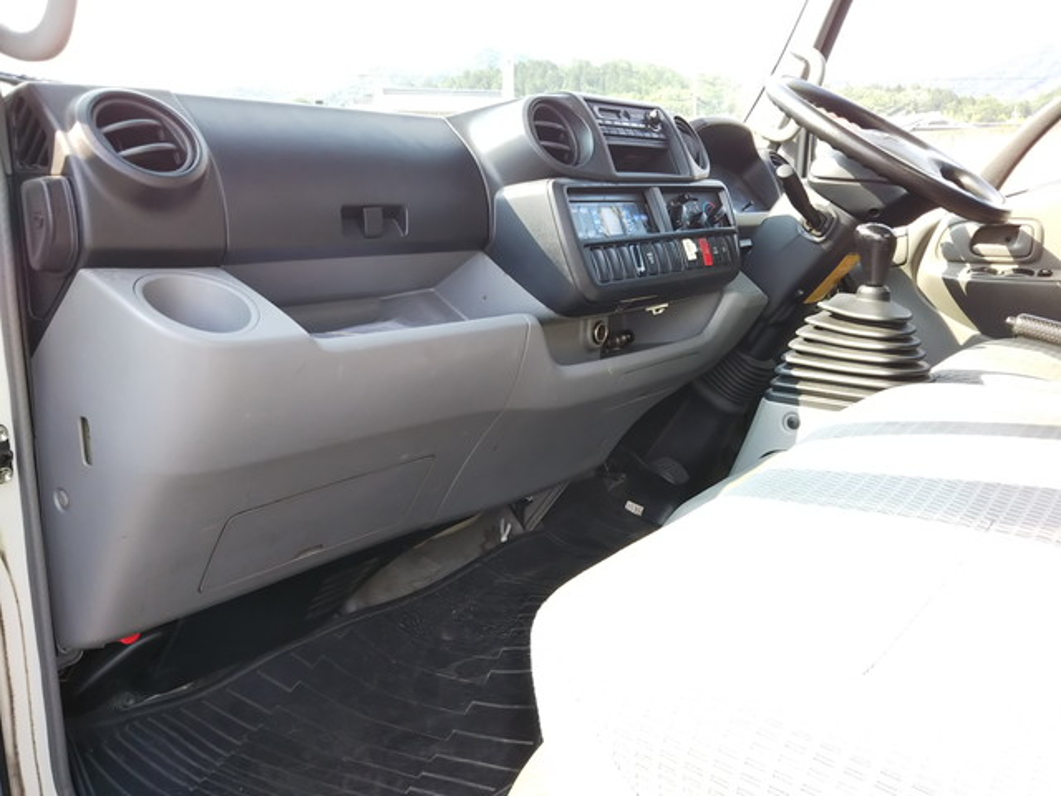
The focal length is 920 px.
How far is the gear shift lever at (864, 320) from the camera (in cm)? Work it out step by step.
Opposite edges: (884, 225), (779, 403)
Physical size ≈ 25.1 cm
Size in pixels = √((884 − 779)² + (403 − 225)²) = 207 px
Depth = focal length × physical size / size in pixels = 920 × 25.1 / 207 = 111.6 cm
